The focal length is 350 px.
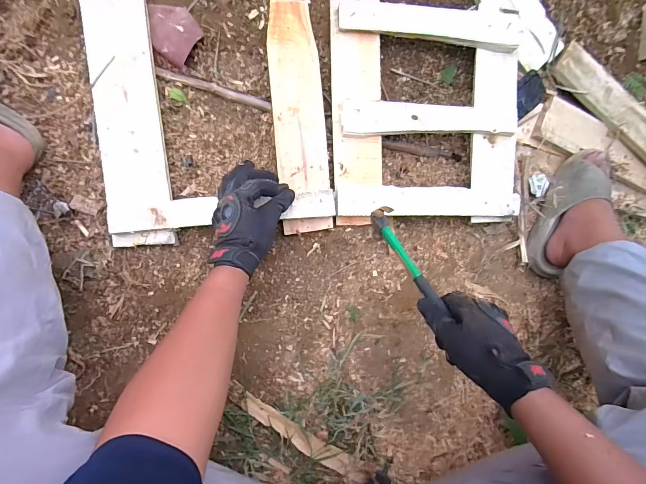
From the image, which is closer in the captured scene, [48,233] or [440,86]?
[48,233]

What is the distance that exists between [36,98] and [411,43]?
654mm

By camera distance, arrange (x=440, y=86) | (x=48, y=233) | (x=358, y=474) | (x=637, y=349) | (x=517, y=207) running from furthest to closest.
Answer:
(x=440, y=86) > (x=517, y=207) > (x=48, y=233) > (x=358, y=474) > (x=637, y=349)

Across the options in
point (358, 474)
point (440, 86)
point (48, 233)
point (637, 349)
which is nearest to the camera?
point (637, 349)

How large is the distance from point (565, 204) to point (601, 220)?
0.327 feet

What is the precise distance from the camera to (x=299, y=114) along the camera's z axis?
611 mm

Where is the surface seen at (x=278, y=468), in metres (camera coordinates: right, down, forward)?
(-0.064, 0.334, 0.500)

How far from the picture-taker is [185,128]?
2.037 ft

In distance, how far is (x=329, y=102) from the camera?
638mm

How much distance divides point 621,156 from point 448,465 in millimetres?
748

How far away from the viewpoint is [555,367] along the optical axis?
24.08 inches

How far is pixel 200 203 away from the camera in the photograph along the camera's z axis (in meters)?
0.584

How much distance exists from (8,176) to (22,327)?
0.817 feet

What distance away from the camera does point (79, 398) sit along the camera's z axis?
0.496m

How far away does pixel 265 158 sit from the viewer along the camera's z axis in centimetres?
64.7

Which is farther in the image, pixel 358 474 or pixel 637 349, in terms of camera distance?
pixel 358 474

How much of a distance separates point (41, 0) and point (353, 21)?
494mm

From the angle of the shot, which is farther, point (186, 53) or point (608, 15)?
point (608, 15)

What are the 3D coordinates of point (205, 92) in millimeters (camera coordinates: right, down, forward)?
(-202, -260, 632)

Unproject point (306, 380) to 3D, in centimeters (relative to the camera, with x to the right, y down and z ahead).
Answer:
(-2.4, 22.0, 53.9)

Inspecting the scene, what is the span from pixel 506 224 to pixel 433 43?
1.283ft

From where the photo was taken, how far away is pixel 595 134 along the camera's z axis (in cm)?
73.5

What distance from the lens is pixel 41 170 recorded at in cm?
58.7
